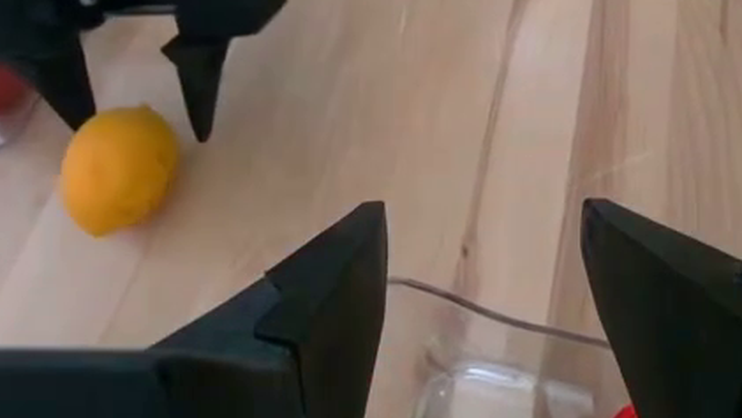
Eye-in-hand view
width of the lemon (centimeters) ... 7
